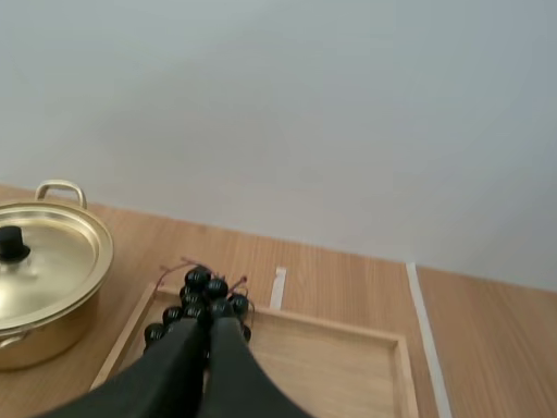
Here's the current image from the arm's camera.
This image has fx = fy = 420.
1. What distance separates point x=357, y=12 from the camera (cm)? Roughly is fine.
40 centimeters.
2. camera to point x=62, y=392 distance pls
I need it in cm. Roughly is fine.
33 centimeters.
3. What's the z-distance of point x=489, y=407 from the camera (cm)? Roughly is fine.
39 centimeters.
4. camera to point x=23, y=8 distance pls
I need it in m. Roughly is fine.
0.43 meters.
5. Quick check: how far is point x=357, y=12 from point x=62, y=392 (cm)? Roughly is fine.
42 centimeters.
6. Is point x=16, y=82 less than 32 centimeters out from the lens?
Nope.
